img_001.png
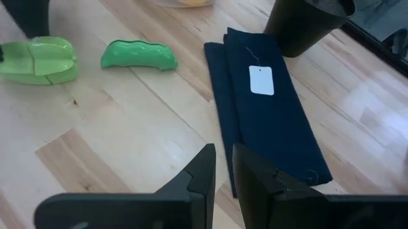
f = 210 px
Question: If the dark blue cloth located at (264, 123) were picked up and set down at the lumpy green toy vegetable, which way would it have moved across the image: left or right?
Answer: left

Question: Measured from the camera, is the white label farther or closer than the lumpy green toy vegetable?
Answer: farther

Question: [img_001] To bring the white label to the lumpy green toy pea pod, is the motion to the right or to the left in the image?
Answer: left

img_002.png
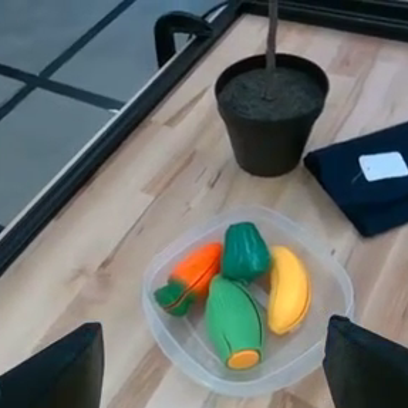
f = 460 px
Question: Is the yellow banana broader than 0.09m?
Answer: Nope.

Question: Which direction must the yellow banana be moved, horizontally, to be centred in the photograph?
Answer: left

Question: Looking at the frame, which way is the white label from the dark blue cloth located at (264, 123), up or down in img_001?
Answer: up

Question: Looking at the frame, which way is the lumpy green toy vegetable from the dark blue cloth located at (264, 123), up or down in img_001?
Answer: up

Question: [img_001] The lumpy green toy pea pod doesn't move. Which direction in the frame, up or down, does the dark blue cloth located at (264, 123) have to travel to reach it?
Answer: up

